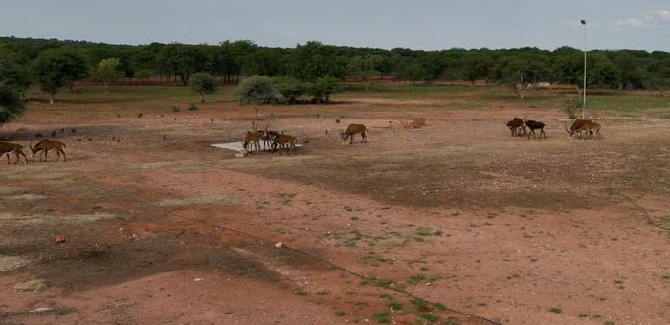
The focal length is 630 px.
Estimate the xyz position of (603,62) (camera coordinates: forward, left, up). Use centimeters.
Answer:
(7619, -3268, 1217)

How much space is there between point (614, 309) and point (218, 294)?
588cm

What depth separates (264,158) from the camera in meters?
24.0

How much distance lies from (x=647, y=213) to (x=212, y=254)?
1014 cm

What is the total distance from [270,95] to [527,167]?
36.6m

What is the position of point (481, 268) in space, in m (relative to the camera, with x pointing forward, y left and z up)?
(10.83, -2.54, -1.83)

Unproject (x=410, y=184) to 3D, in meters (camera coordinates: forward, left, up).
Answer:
(18.36, -2.20, -0.66)

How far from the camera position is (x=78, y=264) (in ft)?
37.2

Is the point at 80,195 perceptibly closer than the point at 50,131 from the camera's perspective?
Yes

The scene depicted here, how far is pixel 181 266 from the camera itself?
1116cm

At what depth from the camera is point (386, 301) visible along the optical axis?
366 inches

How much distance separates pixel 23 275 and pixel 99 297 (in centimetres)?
193

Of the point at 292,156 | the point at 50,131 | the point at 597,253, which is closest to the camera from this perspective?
the point at 597,253

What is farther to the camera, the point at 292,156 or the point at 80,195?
the point at 292,156

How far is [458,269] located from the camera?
10805 mm

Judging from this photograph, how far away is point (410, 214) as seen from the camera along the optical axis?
14.8m

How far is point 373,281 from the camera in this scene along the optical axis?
10203mm

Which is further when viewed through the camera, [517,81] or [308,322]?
[517,81]

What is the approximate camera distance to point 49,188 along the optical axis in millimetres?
17938

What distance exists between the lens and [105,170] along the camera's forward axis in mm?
21203

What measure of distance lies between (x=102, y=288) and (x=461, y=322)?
5.72m

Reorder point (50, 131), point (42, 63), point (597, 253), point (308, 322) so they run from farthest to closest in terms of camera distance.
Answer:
point (42, 63) → point (50, 131) → point (597, 253) → point (308, 322)

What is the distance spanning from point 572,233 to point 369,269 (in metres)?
4.90
